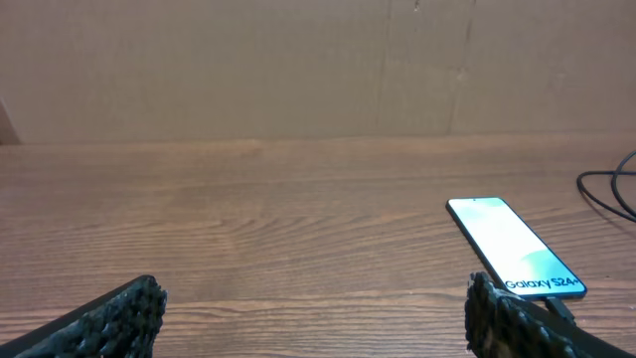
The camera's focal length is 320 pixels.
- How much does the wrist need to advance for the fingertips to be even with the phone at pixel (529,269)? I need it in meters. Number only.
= 0.175
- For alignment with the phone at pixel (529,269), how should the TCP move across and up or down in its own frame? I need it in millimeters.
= right by 209, then down by 147
